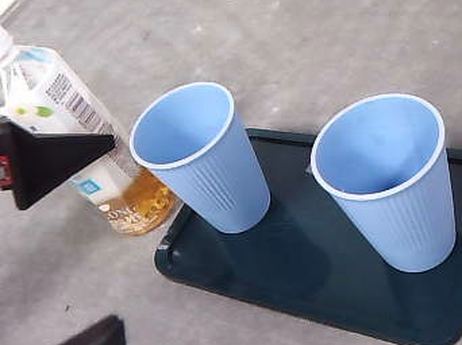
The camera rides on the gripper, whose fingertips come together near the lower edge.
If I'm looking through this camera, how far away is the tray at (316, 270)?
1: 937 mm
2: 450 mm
2
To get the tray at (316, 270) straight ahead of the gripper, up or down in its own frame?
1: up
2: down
2
